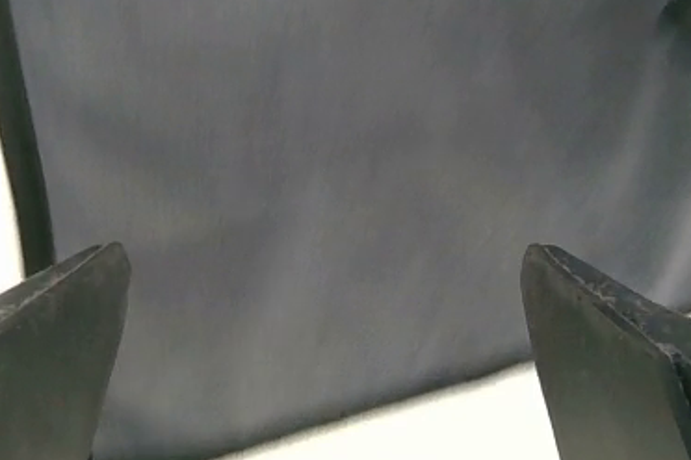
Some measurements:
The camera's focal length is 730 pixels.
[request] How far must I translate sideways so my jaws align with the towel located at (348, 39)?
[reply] 0.5cm to the right.
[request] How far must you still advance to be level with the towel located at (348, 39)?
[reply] 10.1cm.
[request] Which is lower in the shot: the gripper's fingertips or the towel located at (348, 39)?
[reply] The gripper's fingertips.
